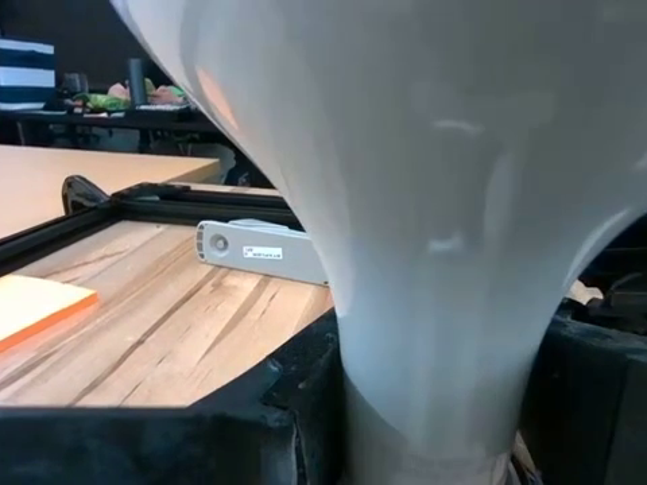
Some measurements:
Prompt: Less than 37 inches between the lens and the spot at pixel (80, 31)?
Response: No

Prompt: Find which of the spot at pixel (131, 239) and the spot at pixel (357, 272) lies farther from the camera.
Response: The spot at pixel (131, 239) is deeper.

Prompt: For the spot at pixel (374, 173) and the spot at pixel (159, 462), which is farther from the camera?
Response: The spot at pixel (374, 173) sits farther back.

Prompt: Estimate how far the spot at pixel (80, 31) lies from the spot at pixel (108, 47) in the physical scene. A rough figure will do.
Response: The distance is about 5 inches.

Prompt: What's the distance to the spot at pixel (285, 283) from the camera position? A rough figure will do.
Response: 14 inches.

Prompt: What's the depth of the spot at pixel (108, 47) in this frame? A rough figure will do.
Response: Somewhere near 83 inches.

